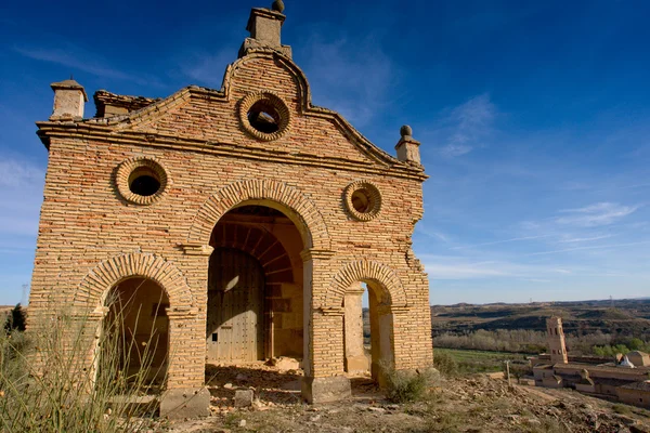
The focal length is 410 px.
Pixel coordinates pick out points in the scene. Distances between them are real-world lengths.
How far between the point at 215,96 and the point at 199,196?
2264 mm

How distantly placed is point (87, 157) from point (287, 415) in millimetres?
6024

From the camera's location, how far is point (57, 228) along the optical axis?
7.32 metres

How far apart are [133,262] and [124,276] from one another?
30 cm

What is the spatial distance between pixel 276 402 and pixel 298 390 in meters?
1.00

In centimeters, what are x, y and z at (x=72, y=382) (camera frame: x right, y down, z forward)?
(-169, 111, 276)

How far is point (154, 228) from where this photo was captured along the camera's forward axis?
7859 mm

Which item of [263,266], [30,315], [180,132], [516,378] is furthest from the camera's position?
[516,378]

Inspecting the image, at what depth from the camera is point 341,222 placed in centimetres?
933

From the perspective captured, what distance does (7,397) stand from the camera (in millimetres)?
3131

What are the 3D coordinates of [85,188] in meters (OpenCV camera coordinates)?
(-4.44, -0.51, 7.64)

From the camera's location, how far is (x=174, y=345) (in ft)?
24.3

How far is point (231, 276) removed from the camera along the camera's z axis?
38.5 ft

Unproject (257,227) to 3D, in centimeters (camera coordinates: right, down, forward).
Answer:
(-196, 33, 1197)

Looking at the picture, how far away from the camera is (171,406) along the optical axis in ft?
23.4

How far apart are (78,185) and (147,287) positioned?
359 centimetres

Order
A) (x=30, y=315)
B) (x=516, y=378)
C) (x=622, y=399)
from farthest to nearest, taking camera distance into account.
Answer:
(x=516, y=378)
(x=622, y=399)
(x=30, y=315)

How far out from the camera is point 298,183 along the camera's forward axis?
9164mm

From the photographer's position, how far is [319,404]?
317 inches

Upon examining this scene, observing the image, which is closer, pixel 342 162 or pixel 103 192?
pixel 103 192

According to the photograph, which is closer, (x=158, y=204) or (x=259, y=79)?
(x=158, y=204)

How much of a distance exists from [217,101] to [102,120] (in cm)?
228

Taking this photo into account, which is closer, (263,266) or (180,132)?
(180,132)
